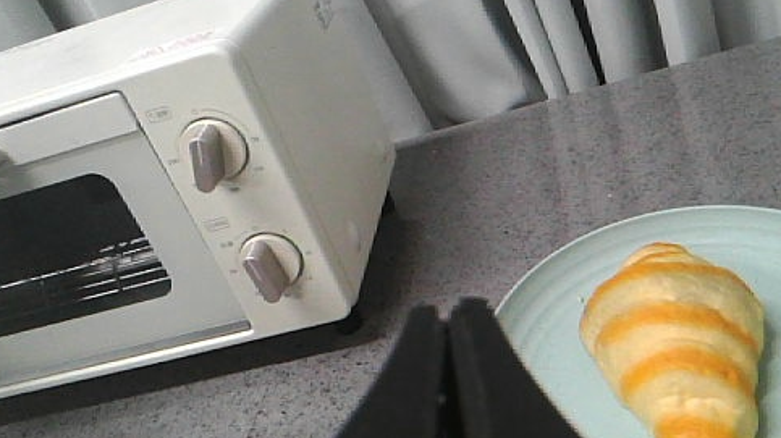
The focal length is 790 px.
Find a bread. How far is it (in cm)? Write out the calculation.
Location: (671, 328)
Edge pixels: (624, 264), (754, 435)
Apparent span = sqrt((754 - 624)^2 + (435 - 264)^2) = 215 px
True span ≈ 9.4 cm
Distance = focal length * true span / apparent span = 790 * 9.4 / 215 = 34.5 cm
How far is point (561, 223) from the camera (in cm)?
53.1
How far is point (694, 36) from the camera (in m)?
0.701
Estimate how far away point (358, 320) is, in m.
0.496
